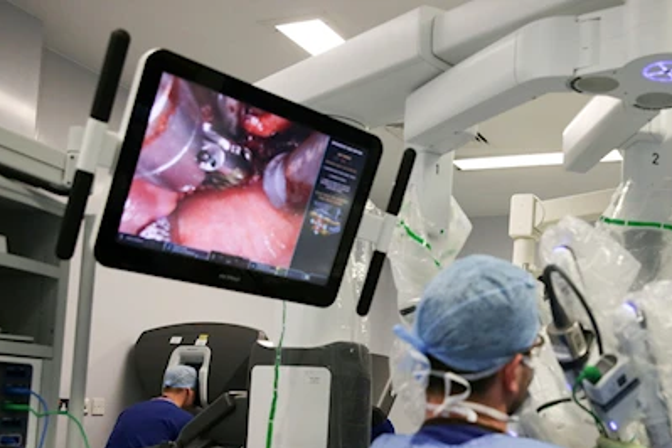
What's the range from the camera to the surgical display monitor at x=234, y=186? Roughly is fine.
roughly 1.9 meters

